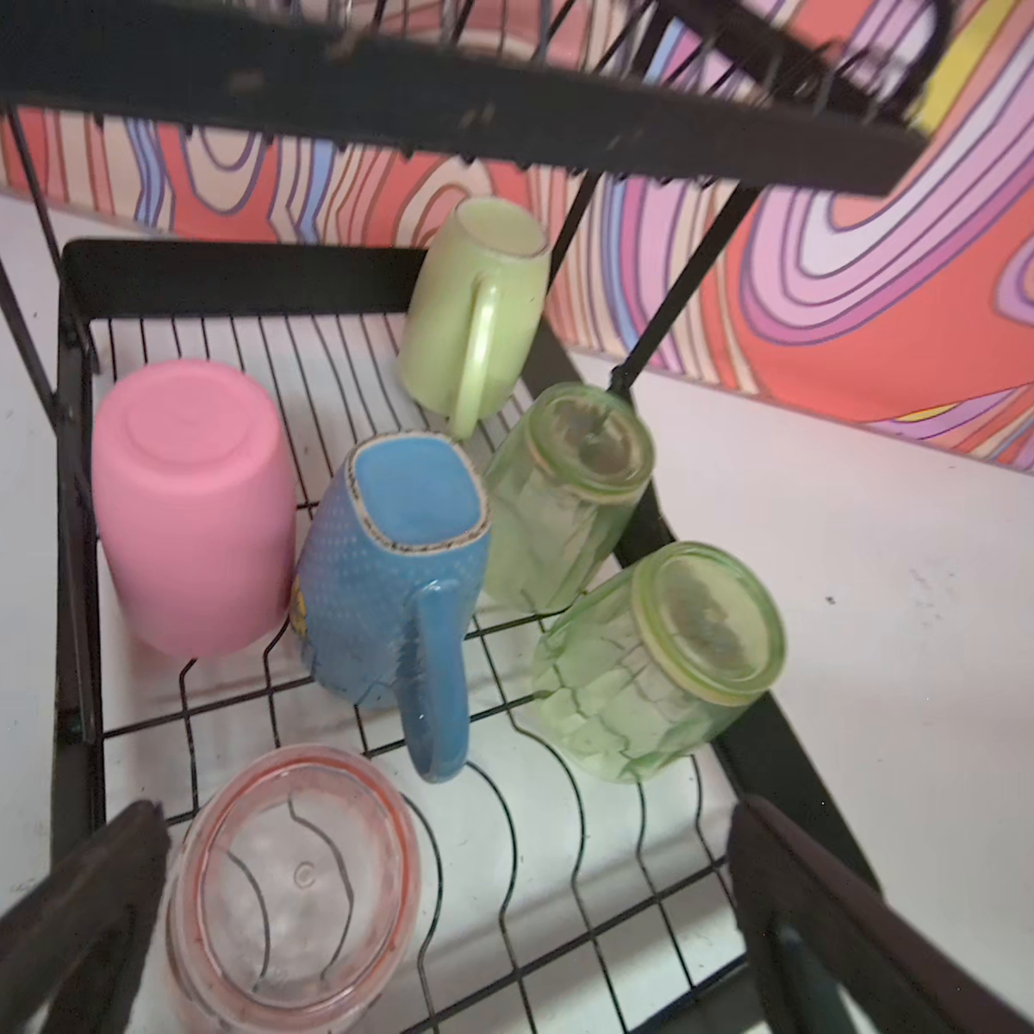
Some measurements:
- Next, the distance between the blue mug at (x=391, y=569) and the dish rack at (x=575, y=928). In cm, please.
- 16.9cm
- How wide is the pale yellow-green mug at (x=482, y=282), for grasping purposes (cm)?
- 7.4cm
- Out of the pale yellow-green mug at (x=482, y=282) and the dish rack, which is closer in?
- The dish rack
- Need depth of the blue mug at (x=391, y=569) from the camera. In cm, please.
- 19.3cm
